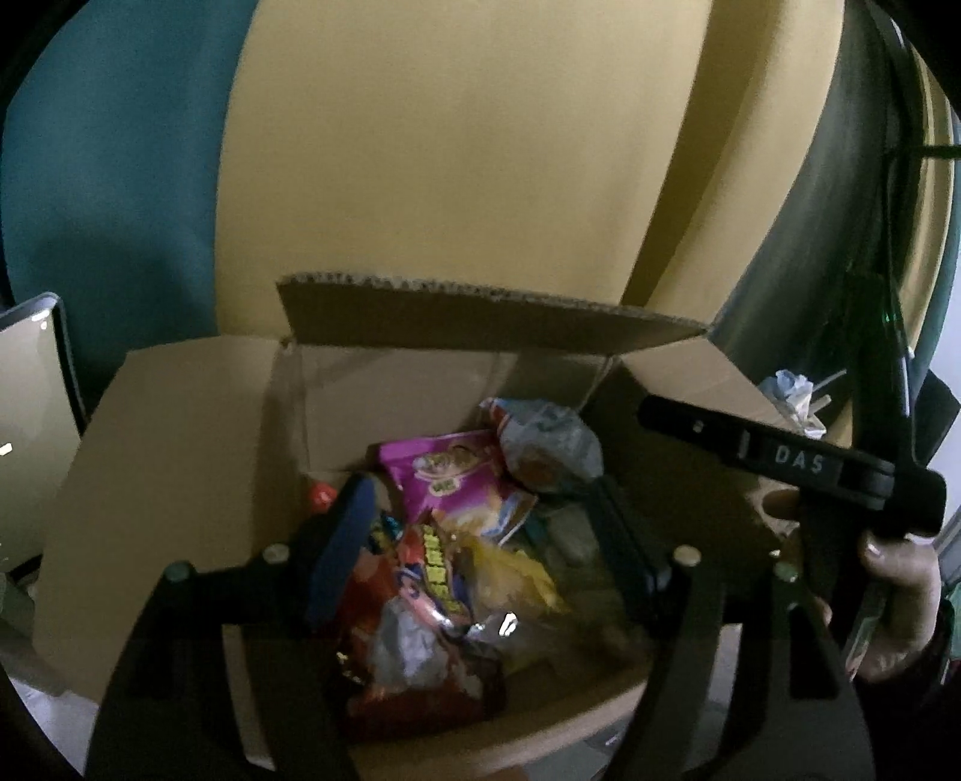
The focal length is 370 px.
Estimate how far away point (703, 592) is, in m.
0.057
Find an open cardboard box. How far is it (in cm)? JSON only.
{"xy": [180, 456], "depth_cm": 11.7}
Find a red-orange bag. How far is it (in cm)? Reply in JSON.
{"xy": [417, 608], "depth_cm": 15.9}
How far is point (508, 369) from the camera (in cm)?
28.5
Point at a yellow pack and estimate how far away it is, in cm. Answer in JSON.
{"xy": [510, 576], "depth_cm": 19.6}
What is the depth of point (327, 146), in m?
0.147
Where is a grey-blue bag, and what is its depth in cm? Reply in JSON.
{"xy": [546, 443], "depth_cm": 25.1}
